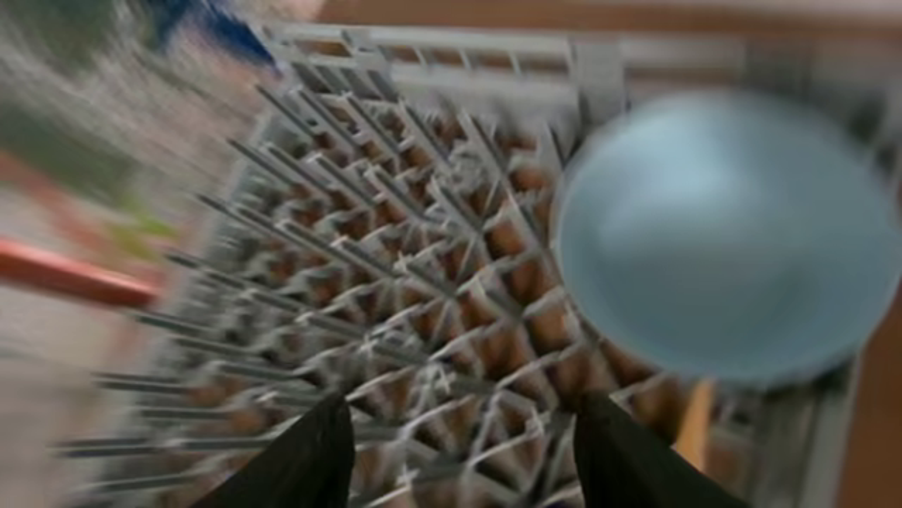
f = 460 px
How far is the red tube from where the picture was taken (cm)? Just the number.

39.1

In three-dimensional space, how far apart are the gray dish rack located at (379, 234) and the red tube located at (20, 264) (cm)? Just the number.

31.5

